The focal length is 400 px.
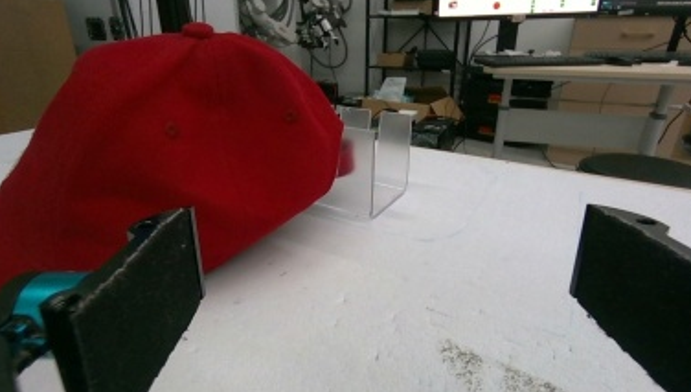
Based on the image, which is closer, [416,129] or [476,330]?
[476,330]

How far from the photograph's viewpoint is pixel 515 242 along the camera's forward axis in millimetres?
264

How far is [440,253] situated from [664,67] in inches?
60.29

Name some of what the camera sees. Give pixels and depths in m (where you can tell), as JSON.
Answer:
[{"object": "cap", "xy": [164, 159], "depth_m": 0.188}, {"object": "rack", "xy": [377, 159]}]

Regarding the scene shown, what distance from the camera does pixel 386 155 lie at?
330 mm

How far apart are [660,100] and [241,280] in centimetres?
189.8

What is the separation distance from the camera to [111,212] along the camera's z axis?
0.612 ft

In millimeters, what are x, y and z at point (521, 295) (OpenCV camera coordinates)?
(94, 53, 212)

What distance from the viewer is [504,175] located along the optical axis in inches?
15.10

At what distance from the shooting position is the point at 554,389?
0.512 feet

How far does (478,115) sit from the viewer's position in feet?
9.41

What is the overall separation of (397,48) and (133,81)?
3.27 m

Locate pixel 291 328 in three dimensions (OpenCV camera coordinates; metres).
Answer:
(-0.026, 0.063, 0.189)

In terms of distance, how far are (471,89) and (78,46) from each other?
2444 millimetres

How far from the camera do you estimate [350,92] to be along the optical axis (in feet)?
11.17

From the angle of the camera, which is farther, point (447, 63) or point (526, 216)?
point (447, 63)

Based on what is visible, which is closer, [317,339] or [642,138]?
[317,339]

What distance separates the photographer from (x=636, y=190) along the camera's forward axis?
1.142 ft
